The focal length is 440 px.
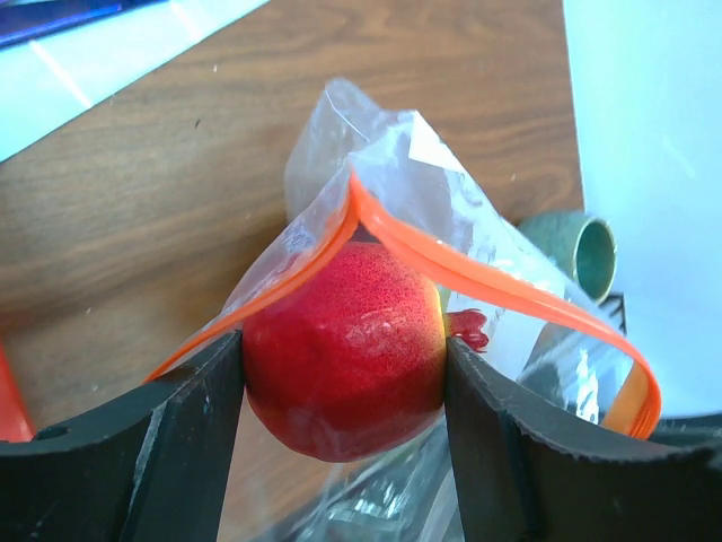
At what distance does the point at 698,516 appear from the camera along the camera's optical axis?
1.58 inches

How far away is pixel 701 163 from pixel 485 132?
11.49 inches

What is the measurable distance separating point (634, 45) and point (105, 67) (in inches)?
23.24

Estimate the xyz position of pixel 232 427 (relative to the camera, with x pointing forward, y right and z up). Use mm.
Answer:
(128, -40, -45)

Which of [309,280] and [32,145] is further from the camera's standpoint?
[32,145]

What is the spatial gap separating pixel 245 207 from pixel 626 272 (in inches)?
22.70

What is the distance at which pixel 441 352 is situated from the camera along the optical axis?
5.21 inches

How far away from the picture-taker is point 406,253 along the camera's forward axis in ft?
0.433

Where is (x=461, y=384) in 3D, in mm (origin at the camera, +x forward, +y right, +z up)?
(114, 24, -29)

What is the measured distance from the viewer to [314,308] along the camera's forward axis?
12.2 centimetres

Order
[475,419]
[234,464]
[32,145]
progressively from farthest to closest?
[234,464] → [32,145] → [475,419]

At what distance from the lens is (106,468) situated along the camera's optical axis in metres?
0.065

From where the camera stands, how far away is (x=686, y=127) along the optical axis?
0.530 metres

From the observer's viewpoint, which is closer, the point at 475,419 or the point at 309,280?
the point at 475,419

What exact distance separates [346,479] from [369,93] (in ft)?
1.085

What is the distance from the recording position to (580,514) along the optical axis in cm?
5.6

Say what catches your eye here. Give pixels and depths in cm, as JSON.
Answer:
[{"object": "red pomegranate-like fruit", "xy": [340, 339], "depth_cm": 11.9}]

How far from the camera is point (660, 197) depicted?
1.893 feet
